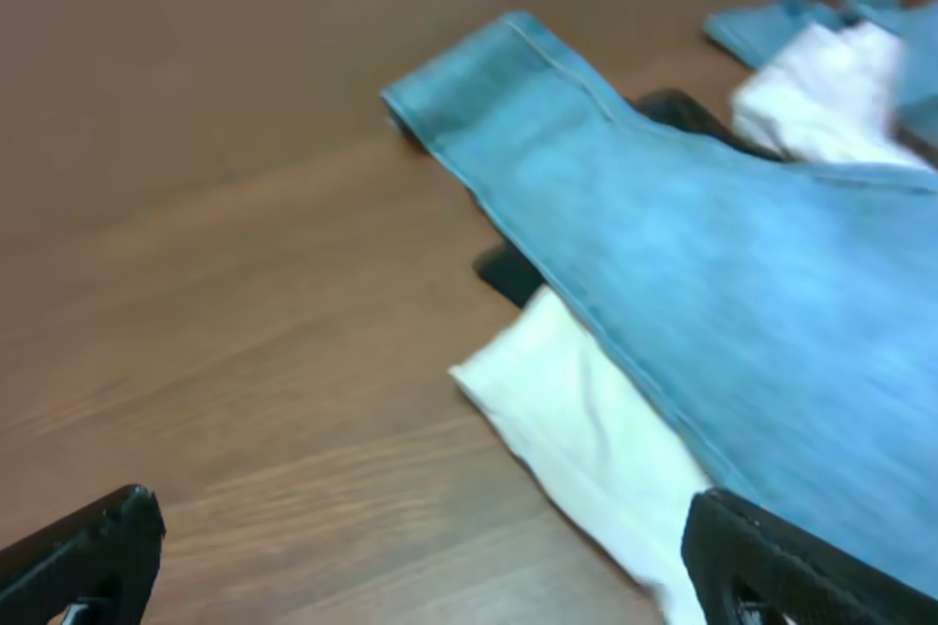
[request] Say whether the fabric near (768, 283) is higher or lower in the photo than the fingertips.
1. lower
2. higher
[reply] 2
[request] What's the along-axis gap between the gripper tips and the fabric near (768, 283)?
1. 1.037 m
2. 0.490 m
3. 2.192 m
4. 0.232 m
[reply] 4
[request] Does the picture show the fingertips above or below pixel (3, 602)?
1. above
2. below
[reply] 1
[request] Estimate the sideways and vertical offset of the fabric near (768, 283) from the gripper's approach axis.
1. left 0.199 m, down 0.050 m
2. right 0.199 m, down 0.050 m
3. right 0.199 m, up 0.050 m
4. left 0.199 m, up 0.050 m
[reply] 2
